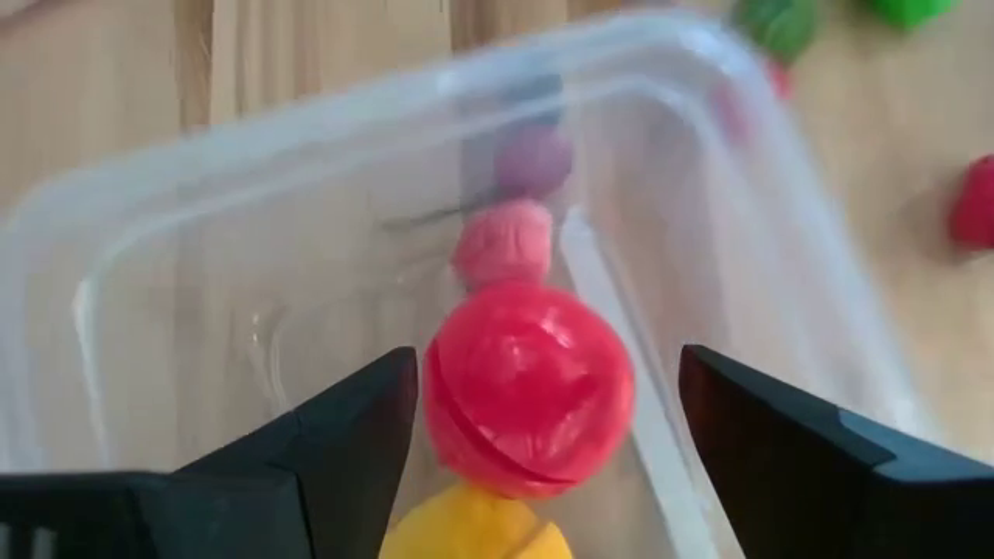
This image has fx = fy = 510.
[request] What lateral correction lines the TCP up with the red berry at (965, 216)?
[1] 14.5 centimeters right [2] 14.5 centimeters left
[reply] 1
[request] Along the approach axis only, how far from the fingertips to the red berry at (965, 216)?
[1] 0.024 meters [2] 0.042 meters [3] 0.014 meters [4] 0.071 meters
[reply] 4
